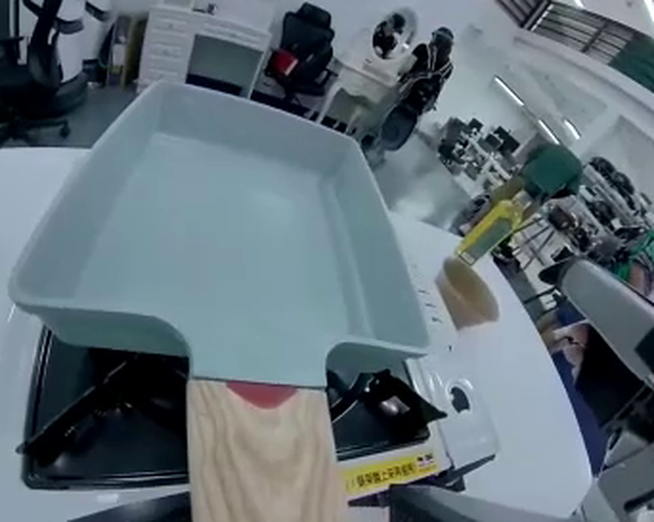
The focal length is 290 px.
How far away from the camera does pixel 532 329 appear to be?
572mm

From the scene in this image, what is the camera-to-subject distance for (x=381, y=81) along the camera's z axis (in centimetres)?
288.6

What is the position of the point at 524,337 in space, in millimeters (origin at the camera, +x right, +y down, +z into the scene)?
(418, 138, 531)

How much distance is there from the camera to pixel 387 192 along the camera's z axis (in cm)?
294.5

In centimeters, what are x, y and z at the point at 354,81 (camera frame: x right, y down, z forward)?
(28.6, -180.9, 283.5)

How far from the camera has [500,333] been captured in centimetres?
48.9

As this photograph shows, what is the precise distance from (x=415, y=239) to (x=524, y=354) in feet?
1.017

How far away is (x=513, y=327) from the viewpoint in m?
0.531

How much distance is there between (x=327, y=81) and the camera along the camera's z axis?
2.911 metres

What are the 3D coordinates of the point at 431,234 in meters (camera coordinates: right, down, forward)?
(0.219, -0.062, 0.613)

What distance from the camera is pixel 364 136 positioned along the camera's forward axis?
3289 mm

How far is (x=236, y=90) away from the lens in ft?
10.038

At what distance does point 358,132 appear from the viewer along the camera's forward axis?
10.770ft
